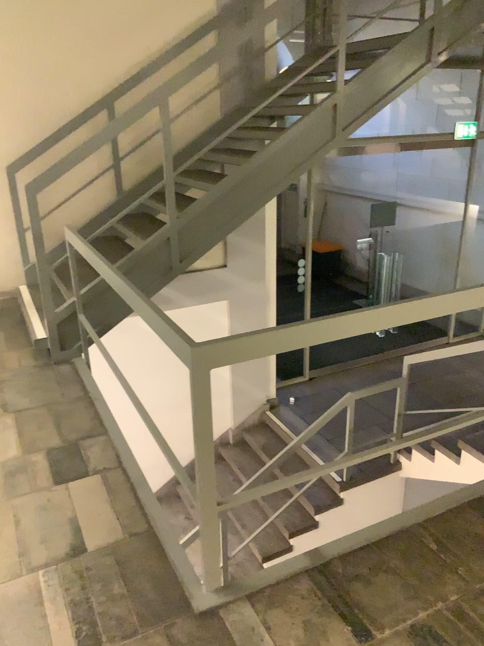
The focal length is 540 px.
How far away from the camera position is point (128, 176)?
4.95m

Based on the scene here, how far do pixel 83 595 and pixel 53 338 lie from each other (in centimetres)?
206

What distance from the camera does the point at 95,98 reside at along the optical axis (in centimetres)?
451

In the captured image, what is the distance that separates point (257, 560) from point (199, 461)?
542 mm

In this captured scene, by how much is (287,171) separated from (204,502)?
2.74 m

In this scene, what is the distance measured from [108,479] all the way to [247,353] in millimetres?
1168

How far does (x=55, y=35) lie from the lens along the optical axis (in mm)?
4289

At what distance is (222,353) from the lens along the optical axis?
155cm

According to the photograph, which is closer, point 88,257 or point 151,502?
point 151,502

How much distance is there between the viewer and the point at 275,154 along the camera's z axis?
377 centimetres

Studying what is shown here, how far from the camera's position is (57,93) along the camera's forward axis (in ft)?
14.5

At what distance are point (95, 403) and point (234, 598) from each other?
156 centimetres

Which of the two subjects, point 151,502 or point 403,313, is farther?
point 151,502

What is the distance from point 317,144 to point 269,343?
2.67m

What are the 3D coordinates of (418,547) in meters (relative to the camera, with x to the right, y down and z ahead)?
(0.65, 0.84, 1.96)

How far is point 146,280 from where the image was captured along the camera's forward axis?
11.8 ft

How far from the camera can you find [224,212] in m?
3.71

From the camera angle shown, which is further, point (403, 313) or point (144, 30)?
point (144, 30)

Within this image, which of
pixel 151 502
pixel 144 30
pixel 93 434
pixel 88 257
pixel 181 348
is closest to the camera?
pixel 181 348

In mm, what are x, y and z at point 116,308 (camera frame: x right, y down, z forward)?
(-847, -54, 3637)

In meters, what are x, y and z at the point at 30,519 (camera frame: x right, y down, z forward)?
(-0.83, 0.80, 2.11)

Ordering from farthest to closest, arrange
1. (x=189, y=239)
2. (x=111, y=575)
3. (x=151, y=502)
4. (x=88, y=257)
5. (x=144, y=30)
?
(x=144, y=30) → (x=189, y=239) → (x=88, y=257) → (x=151, y=502) → (x=111, y=575)

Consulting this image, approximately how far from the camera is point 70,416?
2.89m
